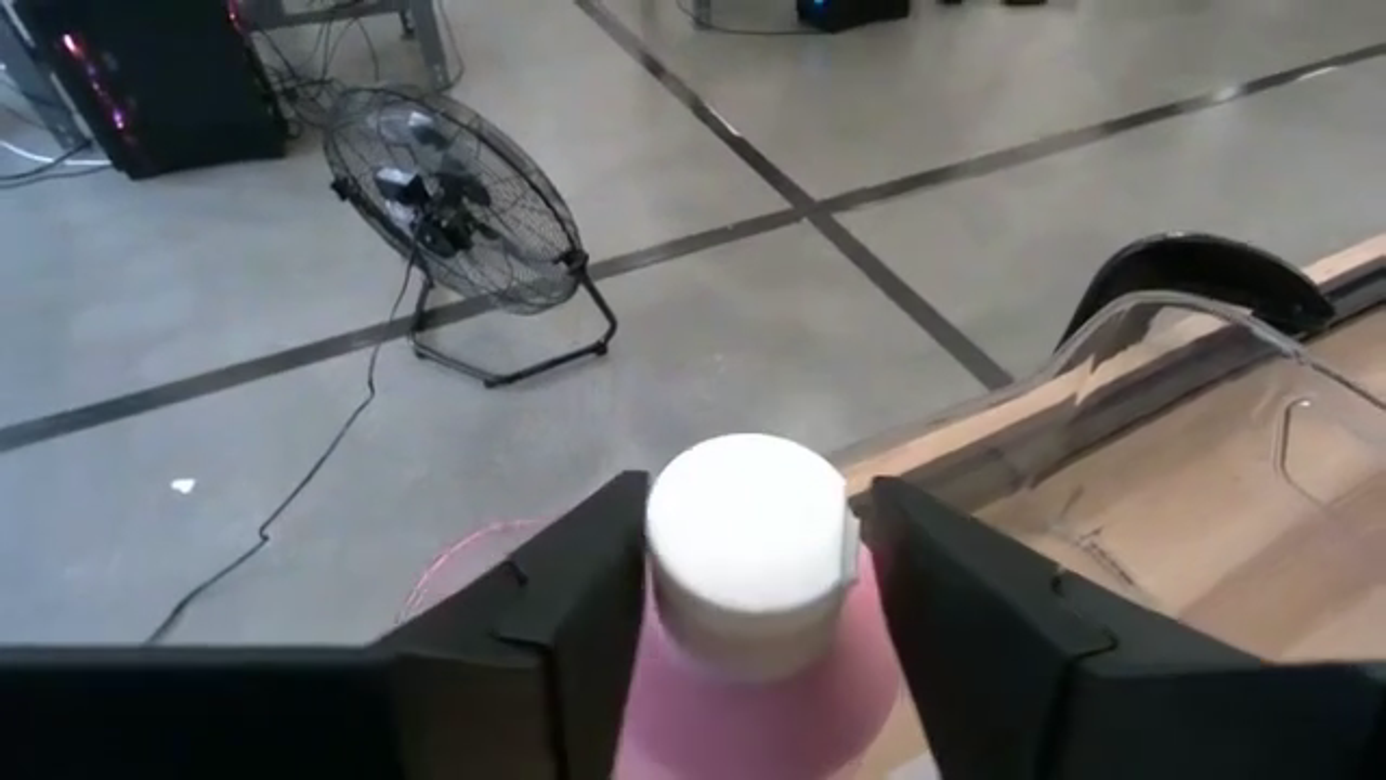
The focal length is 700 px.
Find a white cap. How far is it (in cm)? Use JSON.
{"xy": [752, 523], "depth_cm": 8.8}
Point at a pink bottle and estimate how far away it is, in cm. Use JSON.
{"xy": [767, 670], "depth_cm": 8.8}
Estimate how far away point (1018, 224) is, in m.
1.990
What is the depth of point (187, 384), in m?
1.479
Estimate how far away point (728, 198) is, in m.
2.053
